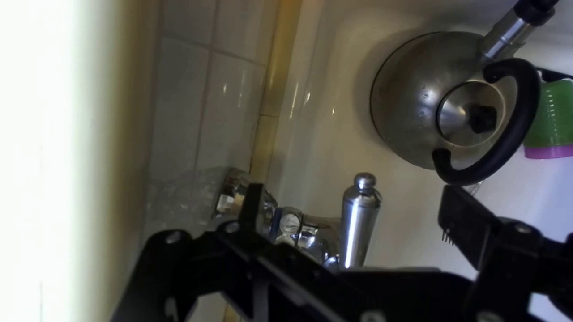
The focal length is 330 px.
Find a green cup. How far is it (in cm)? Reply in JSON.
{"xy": [553, 116], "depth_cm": 44.1}
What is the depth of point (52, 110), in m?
0.084
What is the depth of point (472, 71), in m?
0.371
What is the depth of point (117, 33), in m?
0.085
